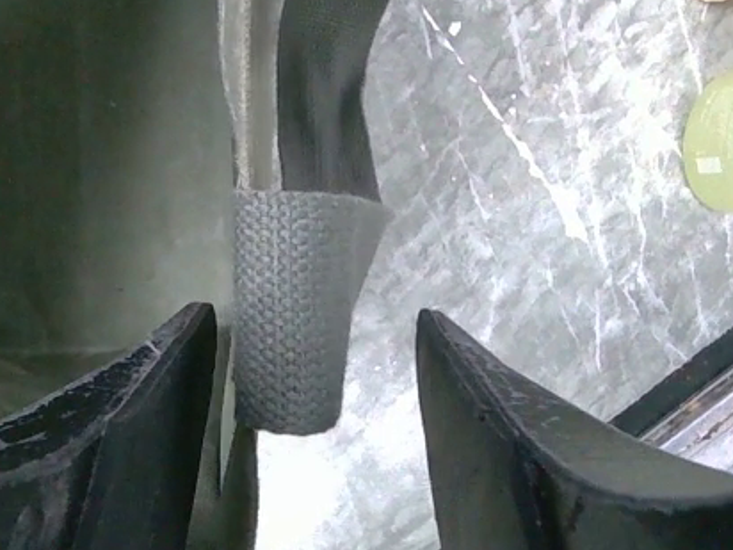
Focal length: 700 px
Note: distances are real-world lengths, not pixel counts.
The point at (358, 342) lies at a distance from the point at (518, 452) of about 13.6 inches.
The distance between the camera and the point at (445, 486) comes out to 4.8 inches.
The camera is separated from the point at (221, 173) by 15.7 inches.
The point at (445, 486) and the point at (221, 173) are 12.1 inches apart.
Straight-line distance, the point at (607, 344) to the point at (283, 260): 14.3 inches.
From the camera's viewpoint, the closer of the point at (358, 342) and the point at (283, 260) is the point at (283, 260).
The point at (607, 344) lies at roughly 17.6 inches from the camera.
